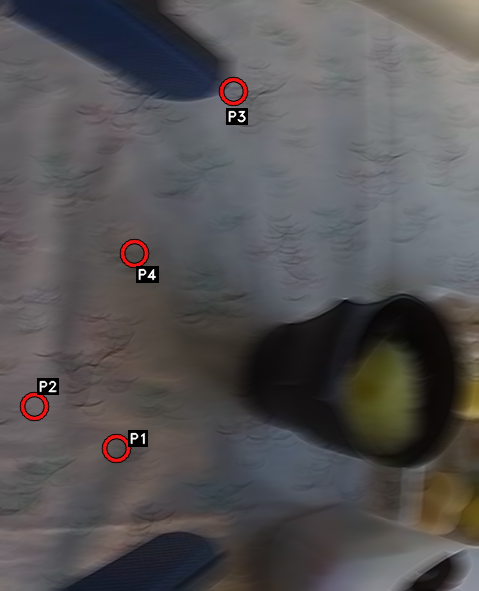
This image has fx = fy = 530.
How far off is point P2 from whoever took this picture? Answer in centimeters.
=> 27.3 cm
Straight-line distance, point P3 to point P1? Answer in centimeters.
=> 24.1 cm
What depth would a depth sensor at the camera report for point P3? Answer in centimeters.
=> 34.7 cm
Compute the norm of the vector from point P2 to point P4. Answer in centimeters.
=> 10.5 cm
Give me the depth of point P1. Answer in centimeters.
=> 29.3 cm
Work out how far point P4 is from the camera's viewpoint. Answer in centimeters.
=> 30.8 cm
